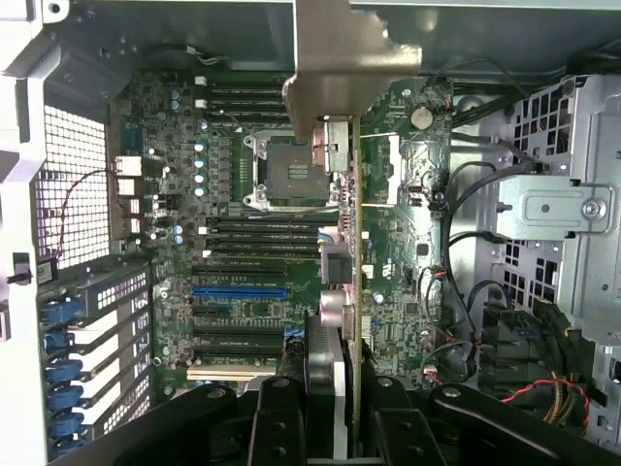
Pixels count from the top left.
Counting pixel columns from the left edge, does the metal bracket located at (539, 208) come after the middle column?
yes
If the camera were level and pointing due north, would the metal bracket located at (539, 208) be toward the east or west?
east
